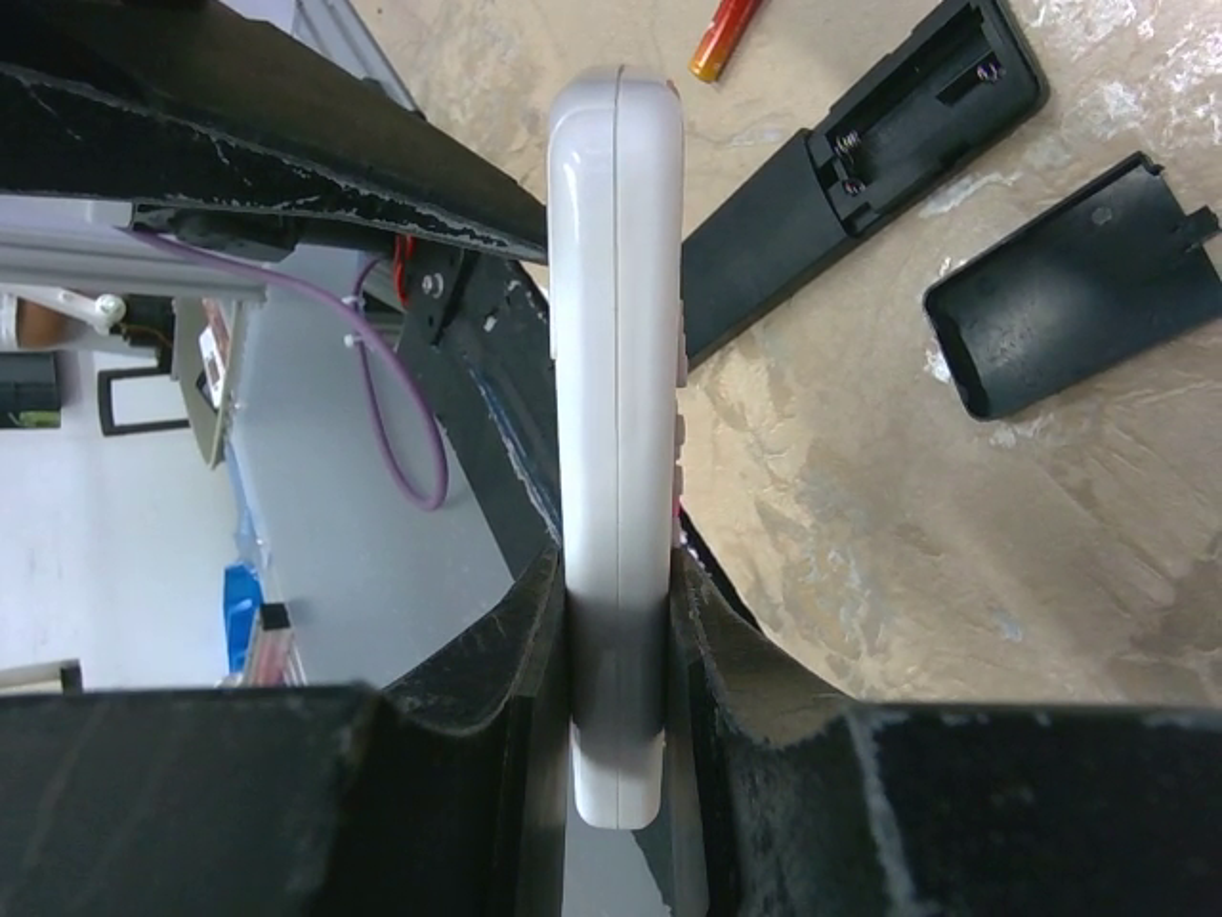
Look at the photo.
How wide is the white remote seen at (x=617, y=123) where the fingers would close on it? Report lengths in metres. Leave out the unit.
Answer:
0.016
